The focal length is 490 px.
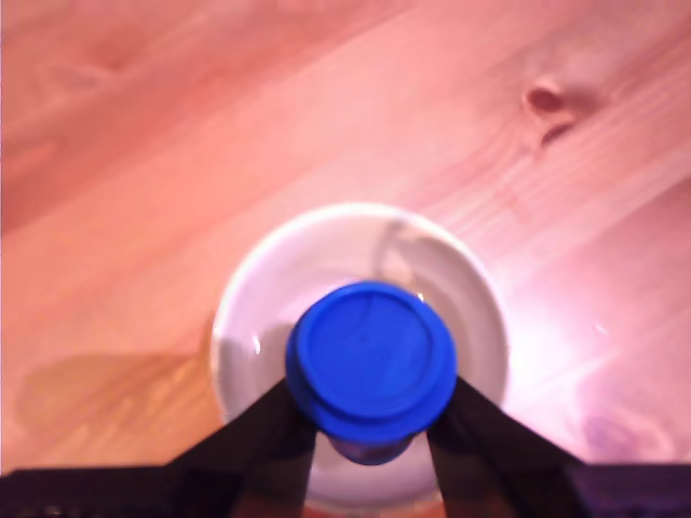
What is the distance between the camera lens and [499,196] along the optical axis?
8.67 inches

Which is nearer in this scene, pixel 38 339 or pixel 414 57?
pixel 38 339

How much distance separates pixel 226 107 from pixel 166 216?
59mm

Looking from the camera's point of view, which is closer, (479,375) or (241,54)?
(479,375)

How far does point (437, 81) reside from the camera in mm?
233

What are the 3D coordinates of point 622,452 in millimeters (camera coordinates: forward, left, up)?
(195, -110, -77)

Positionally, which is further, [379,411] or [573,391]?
[573,391]

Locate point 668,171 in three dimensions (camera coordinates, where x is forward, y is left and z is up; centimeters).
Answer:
(22.2, -14.6, 4.0)

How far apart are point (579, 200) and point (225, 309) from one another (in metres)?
0.17

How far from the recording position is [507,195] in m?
0.22

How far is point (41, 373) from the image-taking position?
207mm

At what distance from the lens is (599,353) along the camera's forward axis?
0.20 metres

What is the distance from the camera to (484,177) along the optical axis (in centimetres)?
22.2

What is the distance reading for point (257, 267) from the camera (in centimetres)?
13.9

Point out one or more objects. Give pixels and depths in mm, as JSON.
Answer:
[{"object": "blue capsule", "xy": [371, 364], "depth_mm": 89}]

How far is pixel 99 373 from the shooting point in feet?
0.68

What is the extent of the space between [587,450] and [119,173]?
0.761 feet

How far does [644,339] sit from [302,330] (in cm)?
17.6
